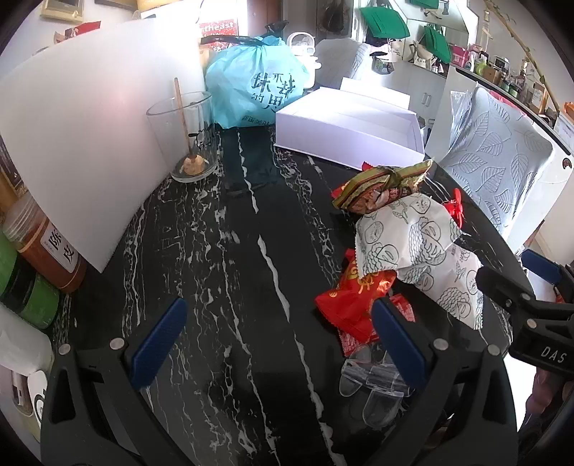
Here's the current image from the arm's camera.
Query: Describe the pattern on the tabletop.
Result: Black with pale, marble-like veins
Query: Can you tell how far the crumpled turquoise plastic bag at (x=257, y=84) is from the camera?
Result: 304mm
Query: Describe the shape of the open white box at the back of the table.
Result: It is rectangular with low sides and an open top.
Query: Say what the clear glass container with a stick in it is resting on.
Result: The clear glass container is on the table.
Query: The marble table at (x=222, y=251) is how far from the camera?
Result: 213mm
